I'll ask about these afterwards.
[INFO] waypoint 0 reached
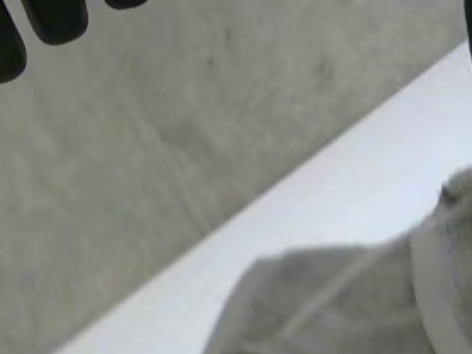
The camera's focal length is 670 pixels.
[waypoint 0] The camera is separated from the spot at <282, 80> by 74.4 cm.
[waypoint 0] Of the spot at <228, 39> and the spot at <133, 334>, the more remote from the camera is the spot at <228, 39>.
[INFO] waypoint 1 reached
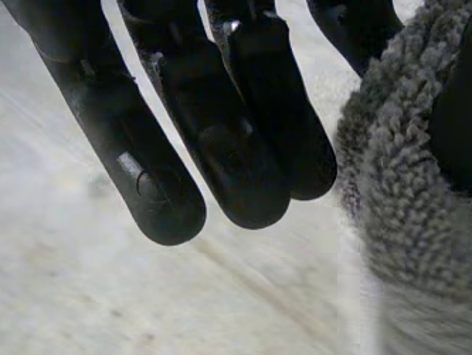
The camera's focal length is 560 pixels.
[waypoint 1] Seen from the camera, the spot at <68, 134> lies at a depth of 98.2 cm.
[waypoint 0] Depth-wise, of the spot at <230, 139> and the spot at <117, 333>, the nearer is the spot at <117, 333>.
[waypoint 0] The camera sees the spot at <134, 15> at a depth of 67.5 cm.
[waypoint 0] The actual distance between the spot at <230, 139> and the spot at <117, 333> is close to 23.8 cm.
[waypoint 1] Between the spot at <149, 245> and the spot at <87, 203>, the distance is 14.6 cm.
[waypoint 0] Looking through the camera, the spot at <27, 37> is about 63.7 cm away.
